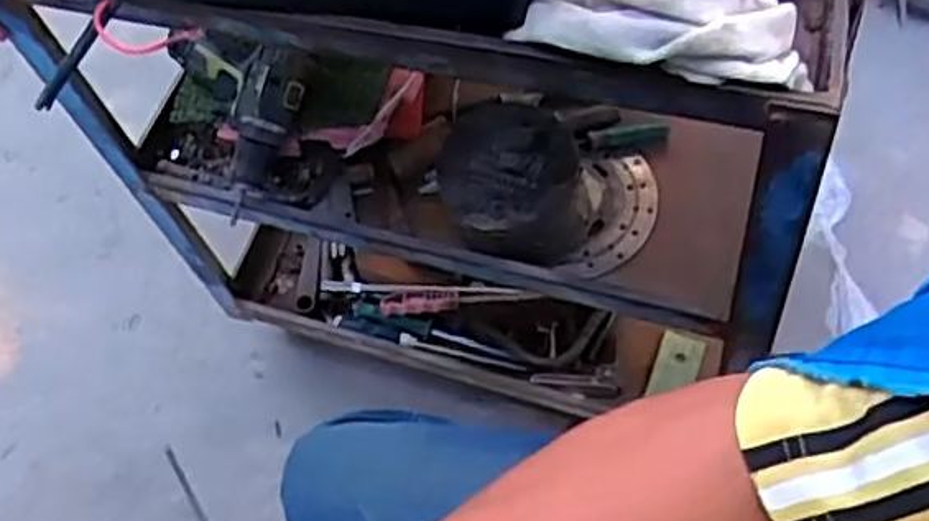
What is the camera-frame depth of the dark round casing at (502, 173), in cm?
84.7
